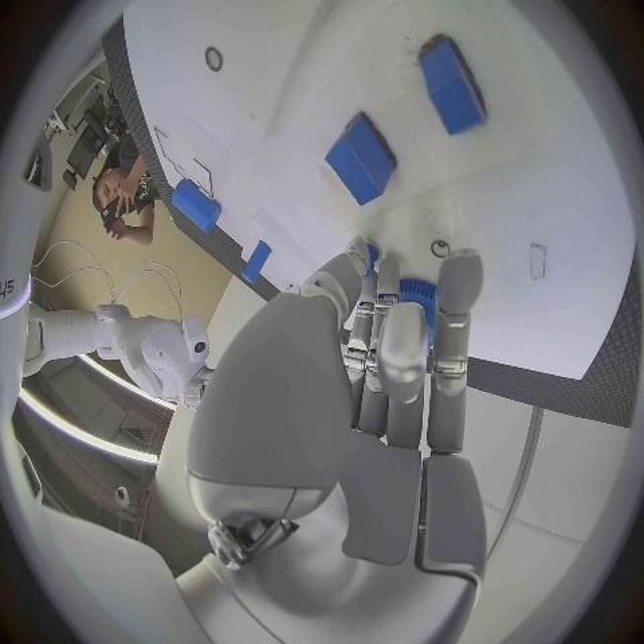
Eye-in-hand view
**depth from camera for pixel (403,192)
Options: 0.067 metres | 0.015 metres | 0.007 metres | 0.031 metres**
0.067 metres

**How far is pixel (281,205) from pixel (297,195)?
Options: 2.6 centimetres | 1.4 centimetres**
2.6 centimetres

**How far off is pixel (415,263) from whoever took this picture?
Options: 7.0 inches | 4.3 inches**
4.3 inches

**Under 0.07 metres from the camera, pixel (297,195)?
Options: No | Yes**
No

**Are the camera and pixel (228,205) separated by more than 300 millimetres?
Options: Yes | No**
No

